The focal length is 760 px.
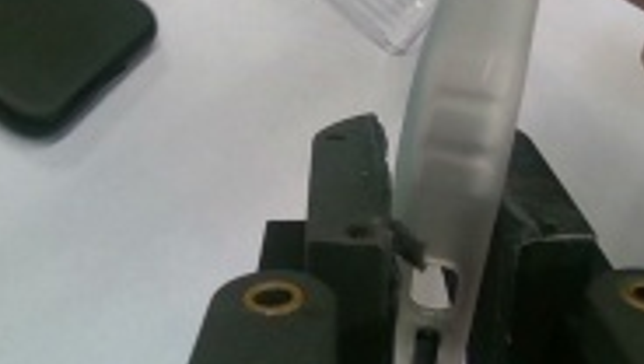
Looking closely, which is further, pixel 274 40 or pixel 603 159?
pixel 603 159

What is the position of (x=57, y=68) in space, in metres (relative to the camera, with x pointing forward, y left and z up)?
(0.257, 0.089, 0.038)

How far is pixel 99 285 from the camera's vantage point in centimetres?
23.2

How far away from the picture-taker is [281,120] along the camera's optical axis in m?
0.304

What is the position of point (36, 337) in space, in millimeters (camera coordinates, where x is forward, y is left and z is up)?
(215, 80, -44)

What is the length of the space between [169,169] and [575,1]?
1.029ft

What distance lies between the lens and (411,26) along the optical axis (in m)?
0.373

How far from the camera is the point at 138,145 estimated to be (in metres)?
0.266

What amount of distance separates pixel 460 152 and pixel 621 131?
374 millimetres

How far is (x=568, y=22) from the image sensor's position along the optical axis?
1.483 ft

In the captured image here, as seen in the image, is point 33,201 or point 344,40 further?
point 344,40

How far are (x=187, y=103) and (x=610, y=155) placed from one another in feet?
0.762

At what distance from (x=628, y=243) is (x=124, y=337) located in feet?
0.815

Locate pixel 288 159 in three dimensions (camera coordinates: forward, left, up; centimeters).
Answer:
(29.4, 1.3, 0.9)

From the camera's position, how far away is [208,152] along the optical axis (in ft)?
0.912

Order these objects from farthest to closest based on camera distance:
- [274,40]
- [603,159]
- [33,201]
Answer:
[603,159]
[274,40]
[33,201]

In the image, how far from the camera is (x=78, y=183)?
0.811 ft

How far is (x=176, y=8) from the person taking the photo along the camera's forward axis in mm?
311

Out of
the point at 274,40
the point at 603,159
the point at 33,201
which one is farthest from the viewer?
the point at 603,159

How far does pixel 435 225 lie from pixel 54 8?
232mm

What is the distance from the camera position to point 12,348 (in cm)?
21.0

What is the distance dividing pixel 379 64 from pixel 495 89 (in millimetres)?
281
